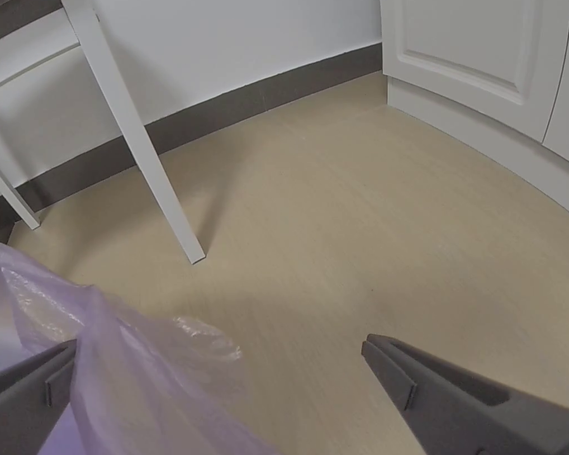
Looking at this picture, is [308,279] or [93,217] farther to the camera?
[93,217]

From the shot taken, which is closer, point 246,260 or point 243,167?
point 246,260

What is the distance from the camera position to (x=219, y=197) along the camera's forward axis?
0.555 metres

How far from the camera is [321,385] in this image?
1.021 feet

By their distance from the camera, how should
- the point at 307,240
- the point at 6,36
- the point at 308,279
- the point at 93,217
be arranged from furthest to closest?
the point at 93,217, the point at 307,240, the point at 308,279, the point at 6,36

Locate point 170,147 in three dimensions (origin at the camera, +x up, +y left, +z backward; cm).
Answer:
(21.2, 29.9, -70.5)

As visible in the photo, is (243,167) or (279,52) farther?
(279,52)

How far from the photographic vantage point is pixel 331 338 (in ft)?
1.145

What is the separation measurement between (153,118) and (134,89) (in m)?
0.090

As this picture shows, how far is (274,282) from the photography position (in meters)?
0.411

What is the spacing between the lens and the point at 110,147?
624 mm

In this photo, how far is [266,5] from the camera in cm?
60.6

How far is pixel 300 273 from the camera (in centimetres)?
41.7

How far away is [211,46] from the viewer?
0.607 meters

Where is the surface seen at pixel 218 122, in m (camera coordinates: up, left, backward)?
(0.285, 0.172, -0.736)

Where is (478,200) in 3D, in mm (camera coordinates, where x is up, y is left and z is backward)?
(38, -335, -462)

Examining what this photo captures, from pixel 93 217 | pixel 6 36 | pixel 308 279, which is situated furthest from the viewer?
pixel 93 217

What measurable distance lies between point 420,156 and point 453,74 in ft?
0.568

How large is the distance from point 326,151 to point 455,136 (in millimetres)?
289

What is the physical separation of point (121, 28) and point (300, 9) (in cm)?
46.6

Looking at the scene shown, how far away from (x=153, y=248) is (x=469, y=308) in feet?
1.614

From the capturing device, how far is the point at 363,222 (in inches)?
18.40

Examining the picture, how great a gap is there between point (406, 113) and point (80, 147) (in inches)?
32.42
